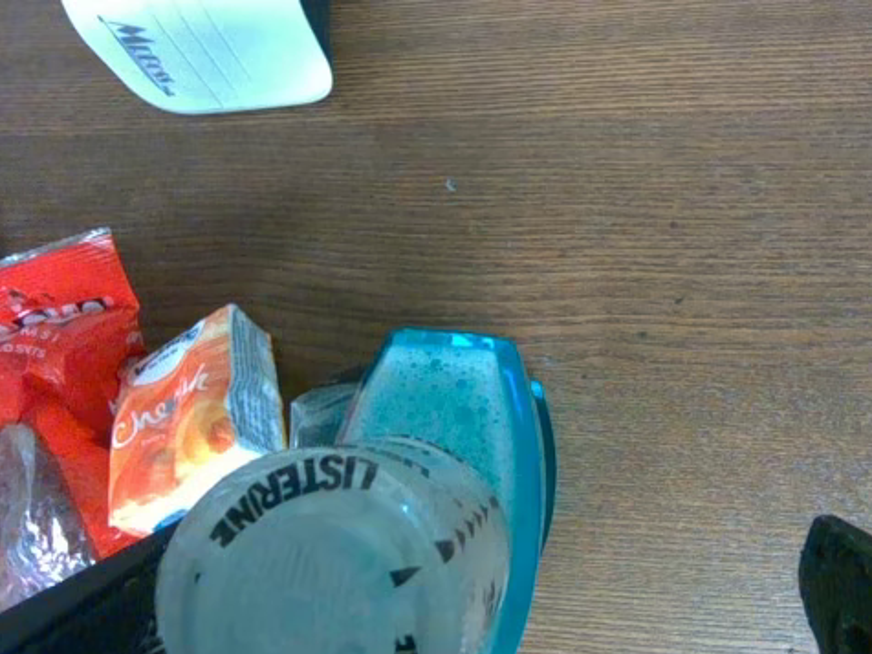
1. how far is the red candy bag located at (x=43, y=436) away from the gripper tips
About 7.4 inches
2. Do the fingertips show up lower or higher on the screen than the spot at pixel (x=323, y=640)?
Higher
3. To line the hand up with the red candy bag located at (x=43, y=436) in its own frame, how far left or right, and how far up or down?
Left 6.2 inches, then down 1.7 inches
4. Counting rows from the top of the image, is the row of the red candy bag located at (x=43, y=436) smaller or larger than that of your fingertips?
Smaller
